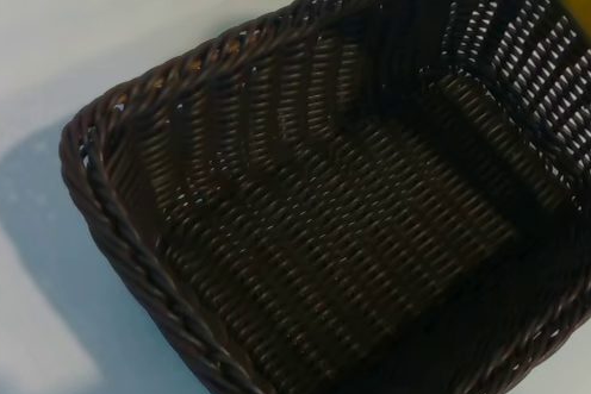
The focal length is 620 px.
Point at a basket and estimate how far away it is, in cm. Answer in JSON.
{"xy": [367, 204], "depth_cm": 25.1}
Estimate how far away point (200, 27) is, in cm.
28.2
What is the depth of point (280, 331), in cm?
22.6
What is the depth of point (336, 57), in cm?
23.4
